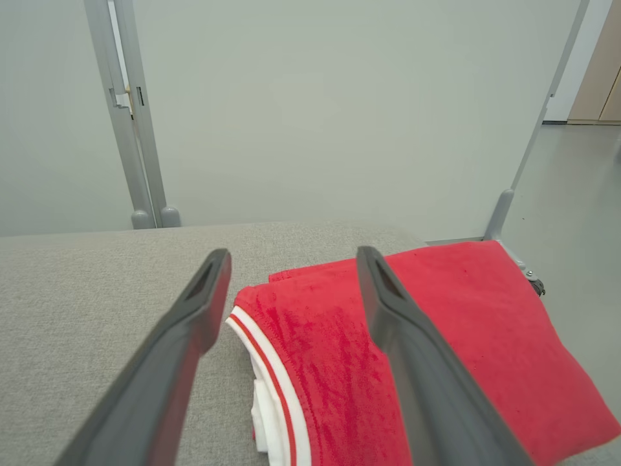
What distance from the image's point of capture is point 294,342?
0.204 metres

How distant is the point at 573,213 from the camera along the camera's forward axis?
5.168ft

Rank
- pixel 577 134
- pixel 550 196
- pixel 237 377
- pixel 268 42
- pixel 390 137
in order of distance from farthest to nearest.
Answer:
pixel 577 134, pixel 550 196, pixel 390 137, pixel 268 42, pixel 237 377

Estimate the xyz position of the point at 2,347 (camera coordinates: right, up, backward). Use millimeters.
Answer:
(-235, -88, -214)

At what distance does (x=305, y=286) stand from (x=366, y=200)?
0.615 metres

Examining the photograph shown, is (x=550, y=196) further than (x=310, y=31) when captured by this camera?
Yes

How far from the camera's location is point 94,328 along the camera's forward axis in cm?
24.0

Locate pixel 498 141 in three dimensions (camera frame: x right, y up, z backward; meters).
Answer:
(0.469, 0.229, -0.833)

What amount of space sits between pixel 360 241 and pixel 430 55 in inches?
18.72

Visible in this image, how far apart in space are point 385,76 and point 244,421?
0.660 meters

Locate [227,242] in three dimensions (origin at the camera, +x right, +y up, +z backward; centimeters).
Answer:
(-10.0, -1.2, -37.3)

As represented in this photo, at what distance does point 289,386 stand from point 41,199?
2.296ft

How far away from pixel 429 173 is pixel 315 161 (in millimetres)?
308

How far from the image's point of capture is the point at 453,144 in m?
0.800

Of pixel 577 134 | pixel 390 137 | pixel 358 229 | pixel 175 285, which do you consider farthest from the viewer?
pixel 577 134

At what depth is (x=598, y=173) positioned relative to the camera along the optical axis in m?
2.014

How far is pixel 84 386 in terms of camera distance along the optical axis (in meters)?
0.200

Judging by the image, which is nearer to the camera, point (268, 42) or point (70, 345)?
point (70, 345)

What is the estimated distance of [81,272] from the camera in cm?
29.8

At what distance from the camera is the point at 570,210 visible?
159.9 centimetres

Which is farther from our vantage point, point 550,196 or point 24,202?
point 550,196

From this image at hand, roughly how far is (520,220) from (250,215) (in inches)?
52.05

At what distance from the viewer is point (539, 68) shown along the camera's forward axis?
736 millimetres
